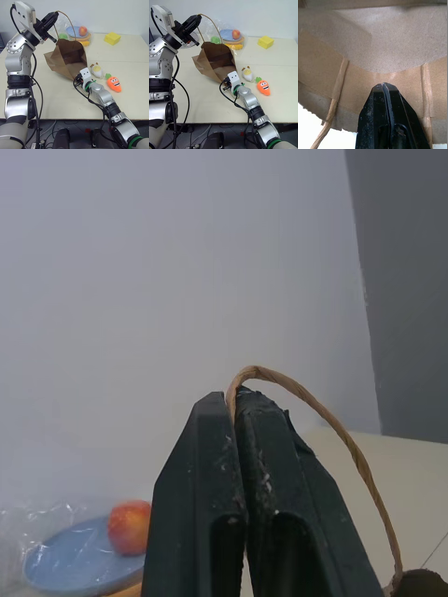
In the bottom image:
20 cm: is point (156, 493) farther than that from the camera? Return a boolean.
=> false
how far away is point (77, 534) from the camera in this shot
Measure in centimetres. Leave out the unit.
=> 51.4
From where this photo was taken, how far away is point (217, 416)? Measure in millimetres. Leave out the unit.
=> 76
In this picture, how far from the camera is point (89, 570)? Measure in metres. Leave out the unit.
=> 0.468
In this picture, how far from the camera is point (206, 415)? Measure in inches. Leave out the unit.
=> 3.0
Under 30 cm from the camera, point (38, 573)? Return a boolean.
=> false
